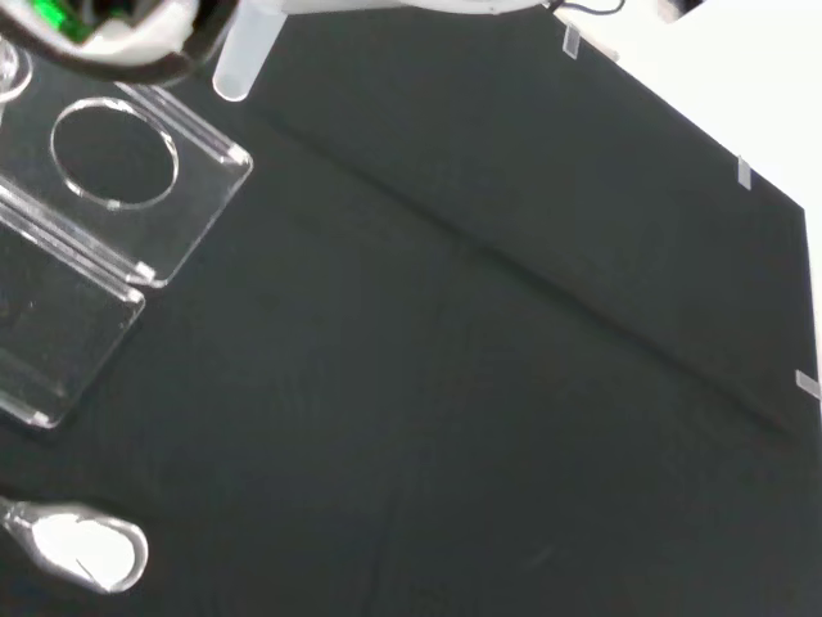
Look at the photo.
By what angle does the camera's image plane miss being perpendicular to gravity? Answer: approx. 40°
